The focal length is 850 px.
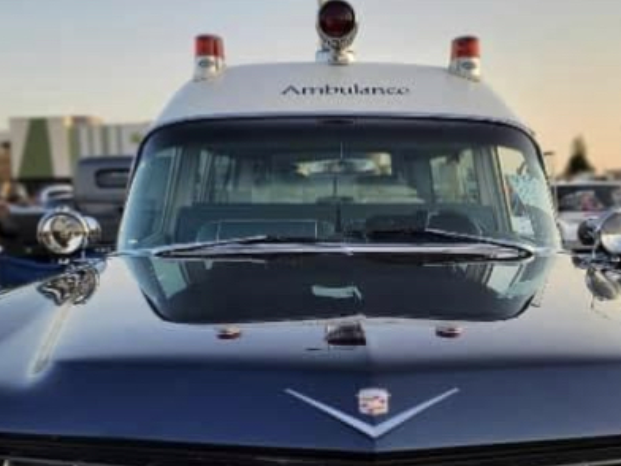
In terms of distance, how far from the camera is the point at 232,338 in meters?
1.95

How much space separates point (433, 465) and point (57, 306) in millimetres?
1331

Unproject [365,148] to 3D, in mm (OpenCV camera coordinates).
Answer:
(235, -361, 3630)

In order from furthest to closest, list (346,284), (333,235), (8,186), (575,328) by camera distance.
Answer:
(8,186) → (333,235) → (346,284) → (575,328)

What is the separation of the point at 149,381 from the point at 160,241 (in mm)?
1712

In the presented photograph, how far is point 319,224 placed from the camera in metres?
3.40

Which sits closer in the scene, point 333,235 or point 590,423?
point 590,423

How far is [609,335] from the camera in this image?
201 centimetres

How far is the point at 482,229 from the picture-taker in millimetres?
3474

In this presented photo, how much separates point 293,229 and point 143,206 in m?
0.68

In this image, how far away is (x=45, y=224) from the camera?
12.2 feet

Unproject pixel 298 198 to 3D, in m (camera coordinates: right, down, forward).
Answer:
(-0.05, -0.14, 3.58)

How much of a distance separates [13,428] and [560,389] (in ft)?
3.61

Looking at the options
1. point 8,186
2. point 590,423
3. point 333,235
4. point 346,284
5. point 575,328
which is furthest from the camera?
point 8,186

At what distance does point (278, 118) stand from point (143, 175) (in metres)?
0.63

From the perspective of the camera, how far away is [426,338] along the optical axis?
1.93 metres

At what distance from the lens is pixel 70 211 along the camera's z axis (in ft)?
12.5

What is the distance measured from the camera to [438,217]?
3.46 meters

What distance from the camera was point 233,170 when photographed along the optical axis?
371cm

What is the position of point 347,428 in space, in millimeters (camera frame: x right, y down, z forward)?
(71, 370, 1584)

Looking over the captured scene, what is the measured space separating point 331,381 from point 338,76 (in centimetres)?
287

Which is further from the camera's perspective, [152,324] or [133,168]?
[133,168]
